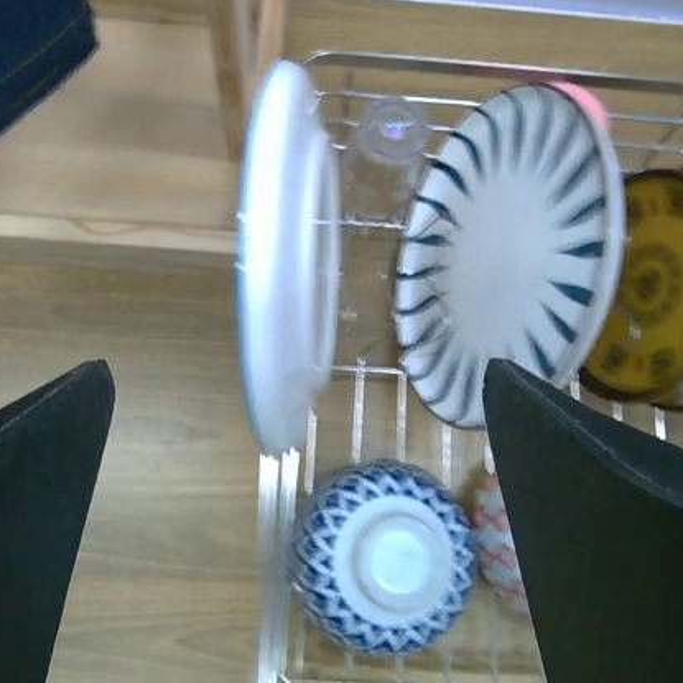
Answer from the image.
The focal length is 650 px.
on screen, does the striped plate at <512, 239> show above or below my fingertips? The striped plate at <512, 239> appears above the fingertips in the image.
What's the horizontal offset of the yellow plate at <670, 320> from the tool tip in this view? 22.2 cm to the right.
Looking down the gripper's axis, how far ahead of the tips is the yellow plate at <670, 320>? Looks like 15.9 cm.
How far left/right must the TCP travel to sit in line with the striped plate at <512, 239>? From here, 11.7 cm to the right.
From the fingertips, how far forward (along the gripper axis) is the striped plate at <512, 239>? Around 18.1 cm to go.
